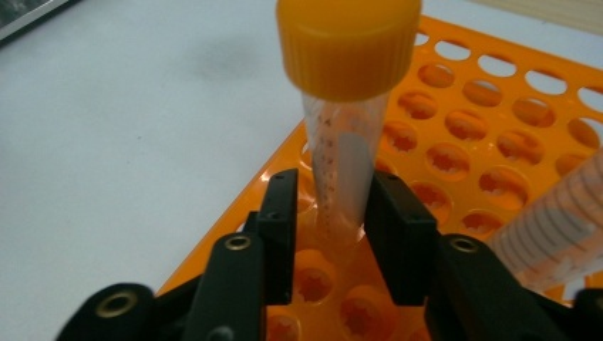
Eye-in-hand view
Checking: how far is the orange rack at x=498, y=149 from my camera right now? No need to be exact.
5 in
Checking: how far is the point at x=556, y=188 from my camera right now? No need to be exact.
2 in
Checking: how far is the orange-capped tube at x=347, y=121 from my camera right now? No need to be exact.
2 in
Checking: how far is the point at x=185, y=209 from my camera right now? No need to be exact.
7 in
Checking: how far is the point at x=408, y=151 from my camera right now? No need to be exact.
5 in
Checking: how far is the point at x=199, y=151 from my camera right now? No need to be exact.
7 in
